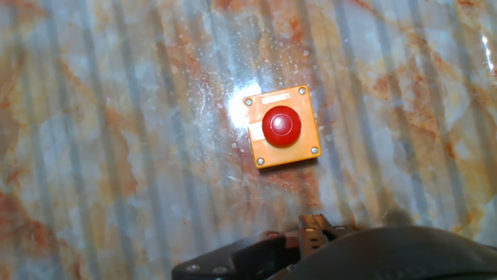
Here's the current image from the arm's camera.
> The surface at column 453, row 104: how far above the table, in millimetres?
0
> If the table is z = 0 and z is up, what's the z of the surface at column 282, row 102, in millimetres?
66
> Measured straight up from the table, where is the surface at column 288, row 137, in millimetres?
82
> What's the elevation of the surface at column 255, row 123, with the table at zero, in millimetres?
64
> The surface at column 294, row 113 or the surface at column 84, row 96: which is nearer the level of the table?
surface at column 84, row 96
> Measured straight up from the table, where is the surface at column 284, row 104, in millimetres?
66
